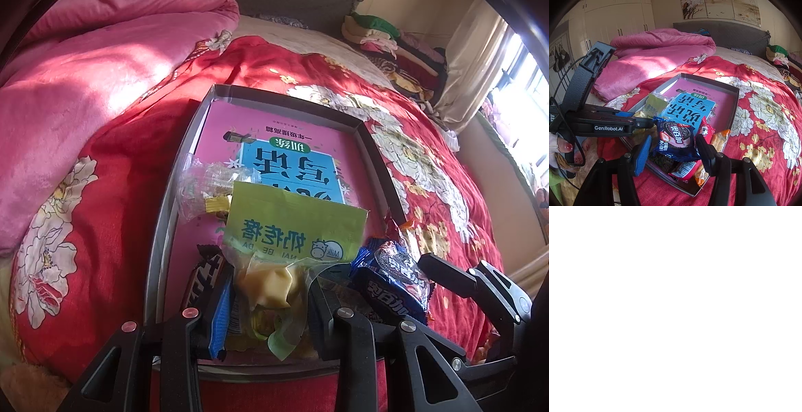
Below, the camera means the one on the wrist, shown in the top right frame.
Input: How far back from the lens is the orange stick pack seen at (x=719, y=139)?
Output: That's 0.139 m.
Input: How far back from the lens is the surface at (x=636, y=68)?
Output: That's 0.356 m.
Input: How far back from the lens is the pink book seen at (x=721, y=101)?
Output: That's 0.255 m.
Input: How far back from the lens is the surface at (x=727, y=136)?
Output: That's 0.142 m.
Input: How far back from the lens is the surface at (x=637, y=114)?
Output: That's 0.186 m.
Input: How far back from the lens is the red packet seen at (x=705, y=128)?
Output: That's 0.126 m.
